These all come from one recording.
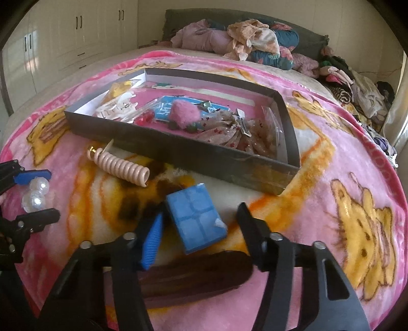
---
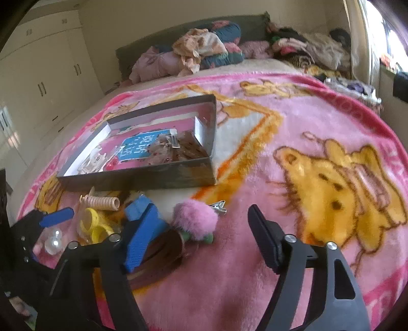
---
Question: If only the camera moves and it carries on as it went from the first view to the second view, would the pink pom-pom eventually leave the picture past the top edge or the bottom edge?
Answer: the bottom edge

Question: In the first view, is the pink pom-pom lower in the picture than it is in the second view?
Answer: no

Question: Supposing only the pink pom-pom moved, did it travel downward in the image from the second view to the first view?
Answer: no

